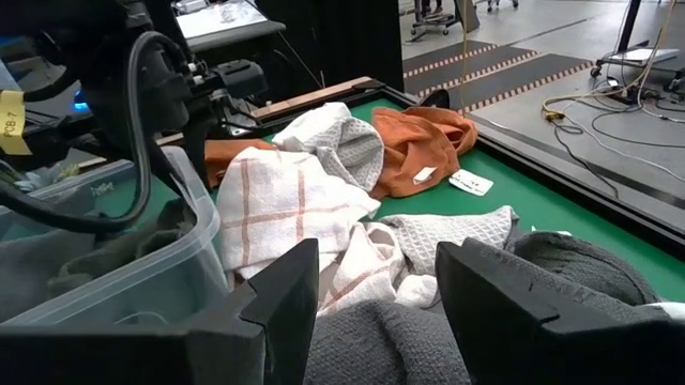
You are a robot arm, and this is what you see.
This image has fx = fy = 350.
Let me know the depth of the surface at <155, 34>. (Unit: metres) Tell me briefly.
0.237 meters, roughly.
I need the depth offset of the surface at <648, 186> relative to the surface at <170, 97>, please. (Unit: metres) Tell me briefly.
About 1.417 meters.
Does the surface at <401, 218> lie farther from the camera than the surface at <535, 197>?
no
What's the range from the camera to the surface at <365, 156>? (Unit: metres) Tell me briefly.
0.459 meters, roughly.
How far off is the surface at <667, 169> from whoever took this picture? (Unit: metres) Tell me briefly.
Its depth is about 1.717 meters.
